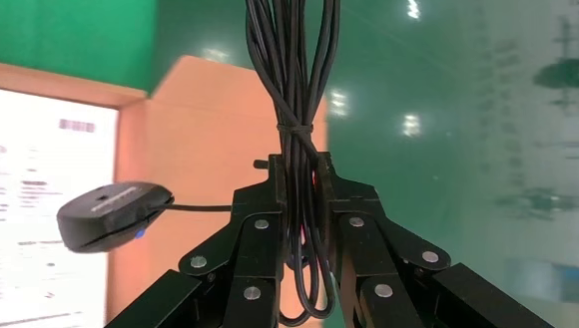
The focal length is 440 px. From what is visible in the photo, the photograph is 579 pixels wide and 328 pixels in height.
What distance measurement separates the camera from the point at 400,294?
0.289 ft

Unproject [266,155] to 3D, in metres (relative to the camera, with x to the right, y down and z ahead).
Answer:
(-0.025, -0.009, 0.455)

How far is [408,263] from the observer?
101mm

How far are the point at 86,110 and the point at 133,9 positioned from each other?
4.73 inches

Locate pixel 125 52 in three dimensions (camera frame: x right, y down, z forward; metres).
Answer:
(-0.162, -0.110, 0.422)

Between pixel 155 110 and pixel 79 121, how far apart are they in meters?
0.071

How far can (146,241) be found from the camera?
366mm

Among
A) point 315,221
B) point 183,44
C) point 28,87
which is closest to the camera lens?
point 315,221

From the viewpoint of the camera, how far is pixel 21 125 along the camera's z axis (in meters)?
0.343

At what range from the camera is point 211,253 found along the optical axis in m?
0.105

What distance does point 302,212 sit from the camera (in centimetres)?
14.9

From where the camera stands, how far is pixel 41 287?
34.9cm

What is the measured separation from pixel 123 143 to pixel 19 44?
116 millimetres

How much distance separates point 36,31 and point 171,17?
14.2 cm

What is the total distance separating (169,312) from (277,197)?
0.053 meters

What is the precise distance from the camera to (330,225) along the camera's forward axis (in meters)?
0.125

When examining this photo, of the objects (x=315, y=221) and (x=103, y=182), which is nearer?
(x=315, y=221)

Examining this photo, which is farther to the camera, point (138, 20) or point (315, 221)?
point (138, 20)

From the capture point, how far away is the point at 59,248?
36.1 cm

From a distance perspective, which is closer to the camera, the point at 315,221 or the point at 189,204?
the point at 315,221

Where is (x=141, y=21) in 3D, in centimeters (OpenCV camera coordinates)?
(-15.1, -14.5, 43.6)

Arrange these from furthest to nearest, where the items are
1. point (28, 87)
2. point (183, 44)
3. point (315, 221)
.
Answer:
point (183, 44)
point (28, 87)
point (315, 221)

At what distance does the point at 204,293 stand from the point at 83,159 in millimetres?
328
